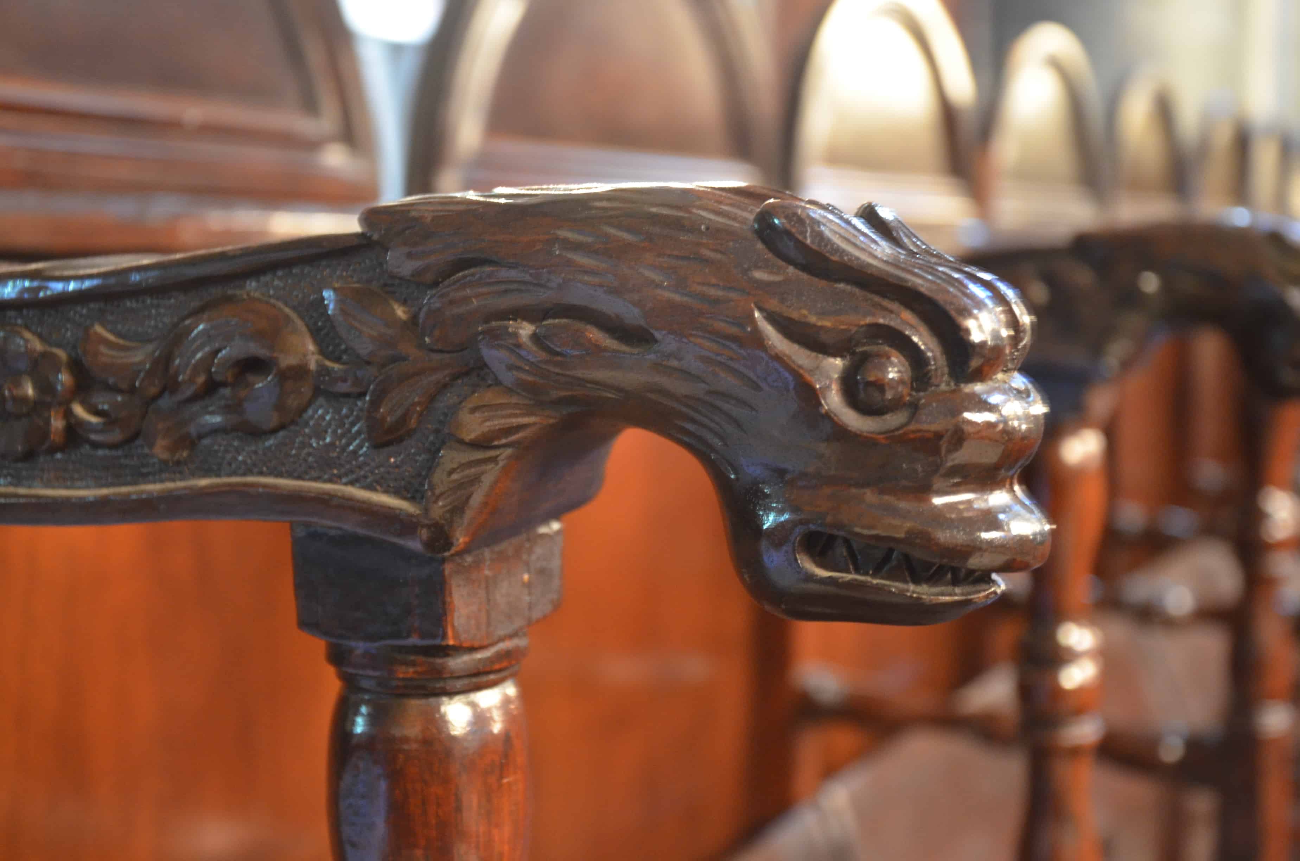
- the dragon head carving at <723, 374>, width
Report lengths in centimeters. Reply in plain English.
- The real-world width of the dragon head carving at <723, 374> is close to 8.1 cm.
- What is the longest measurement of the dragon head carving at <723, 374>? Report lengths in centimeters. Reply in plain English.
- The longest visible dimension of the dragon head carving at <723, 374> is 14.5 cm.
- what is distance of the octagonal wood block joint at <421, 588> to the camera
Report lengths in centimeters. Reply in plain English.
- The depth at the octagonal wood block joint at <421, 588> is 42.5 cm.
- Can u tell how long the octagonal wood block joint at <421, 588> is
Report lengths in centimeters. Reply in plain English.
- Measured along its longest side, the octagonal wood block joint at <421, 588> is about 6.0 cm.
